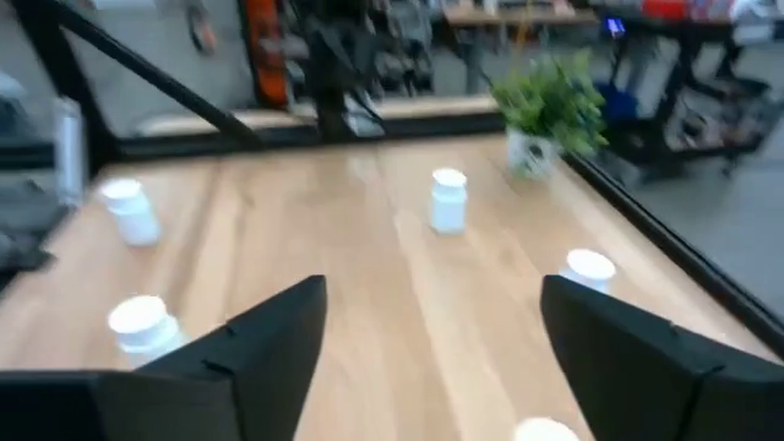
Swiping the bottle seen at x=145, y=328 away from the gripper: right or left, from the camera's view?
left
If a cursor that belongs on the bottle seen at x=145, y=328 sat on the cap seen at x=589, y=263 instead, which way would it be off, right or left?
right
